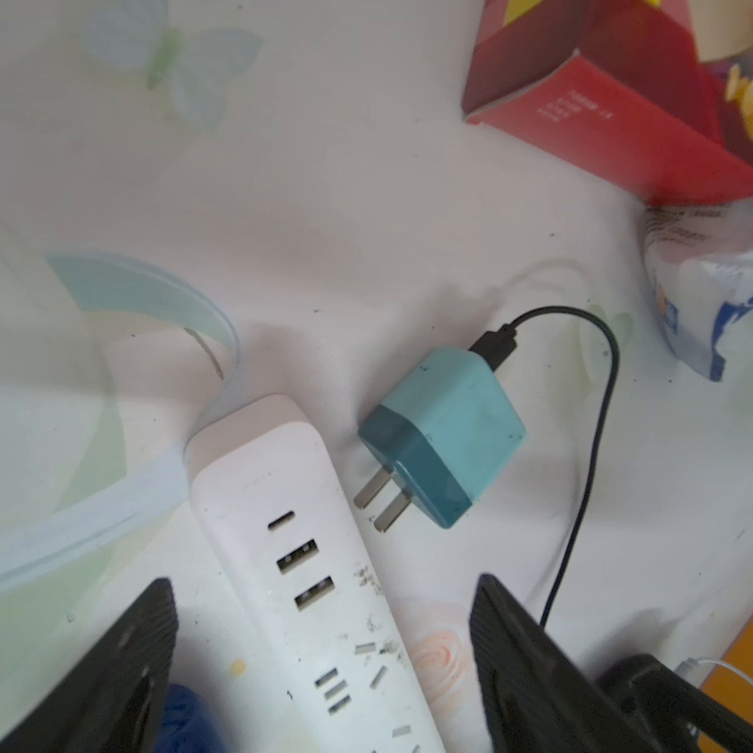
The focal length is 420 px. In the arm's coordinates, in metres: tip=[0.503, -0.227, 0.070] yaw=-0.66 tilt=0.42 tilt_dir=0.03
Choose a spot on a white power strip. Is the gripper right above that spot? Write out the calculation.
White power strip: at (268, 500)
Spot straight below the gripper: (294, 526)
Error right in the picture ≈ -0.007 m
Error up in the picture ≈ 0.009 m
Picture right, in the arm's axes = (cos(yaw), sin(yaw)) = (cos(-0.66), sin(-0.66)) = (0.790, -0.613)
Picture up, in the arm's axes = (-sin(yaw), cos(yaw)) = (0.613, 0.790)
Move = error right * picture right + error up * picture up = -0.007 * (0.790, -0.613) + 0.009 * (0.613, 0.790) = (0.000, 0.011) m
Goal = tip + move = (0.503, -0.227) + (0.000, 0.011) = (0.503, -0.216) m
Length of the move = sqrt(0.000^2 + 0.011^2) = 0.011 m
Lined up (within 0.02 m)? 0.011 < 0.02, so yes
